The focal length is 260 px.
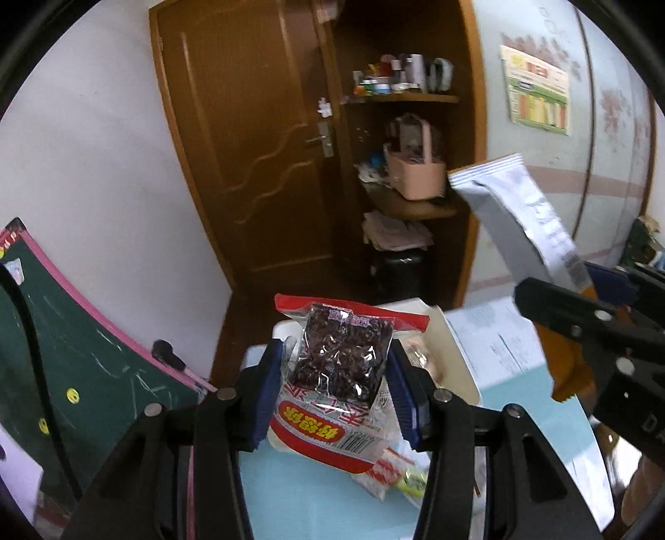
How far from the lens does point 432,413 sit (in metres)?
0.07

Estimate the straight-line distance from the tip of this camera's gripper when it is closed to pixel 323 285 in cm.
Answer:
156.5

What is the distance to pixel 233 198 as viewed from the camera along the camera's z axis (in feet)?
4.30

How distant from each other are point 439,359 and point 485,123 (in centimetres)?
69.7

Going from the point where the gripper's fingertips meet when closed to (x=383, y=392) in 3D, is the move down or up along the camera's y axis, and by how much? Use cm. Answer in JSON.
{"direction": "down", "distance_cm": 1.8}

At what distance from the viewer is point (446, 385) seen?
394 millimetres

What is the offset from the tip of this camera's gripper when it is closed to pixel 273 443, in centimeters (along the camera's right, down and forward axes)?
(-7.9, 18.8, 16.5)

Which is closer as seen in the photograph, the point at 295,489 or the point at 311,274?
the point at 295,489

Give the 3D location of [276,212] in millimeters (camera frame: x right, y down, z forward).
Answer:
(-310, -389, 1396)

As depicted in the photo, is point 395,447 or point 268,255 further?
point 268,255

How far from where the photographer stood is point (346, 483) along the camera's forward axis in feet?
1.00

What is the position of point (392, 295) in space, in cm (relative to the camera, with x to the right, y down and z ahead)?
(32.6, 7.2, 131.4)

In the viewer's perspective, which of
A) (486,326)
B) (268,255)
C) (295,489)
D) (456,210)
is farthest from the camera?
(268,255)

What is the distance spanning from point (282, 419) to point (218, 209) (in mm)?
1467

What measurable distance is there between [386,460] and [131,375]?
1.811 ft

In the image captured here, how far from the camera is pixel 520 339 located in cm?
43.8

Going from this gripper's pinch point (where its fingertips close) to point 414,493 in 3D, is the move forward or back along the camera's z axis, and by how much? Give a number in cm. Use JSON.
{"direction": "forward", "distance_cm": 13.2}

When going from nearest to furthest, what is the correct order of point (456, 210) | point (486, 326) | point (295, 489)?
point (295, 489) < point (486, 326) < point (456, 210)

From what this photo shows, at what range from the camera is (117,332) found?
1.419 feet

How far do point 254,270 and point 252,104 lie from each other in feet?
3.35

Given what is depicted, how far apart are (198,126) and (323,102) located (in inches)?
25.93

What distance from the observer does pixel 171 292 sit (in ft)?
3.22

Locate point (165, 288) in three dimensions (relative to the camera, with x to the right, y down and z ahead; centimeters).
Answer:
(-71.5, 3.1, 94.0)

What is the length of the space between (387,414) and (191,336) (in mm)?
1217

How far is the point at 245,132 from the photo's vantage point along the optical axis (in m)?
1.09

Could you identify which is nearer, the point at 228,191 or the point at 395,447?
the point at 395,447

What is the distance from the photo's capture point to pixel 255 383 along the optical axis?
82 mm
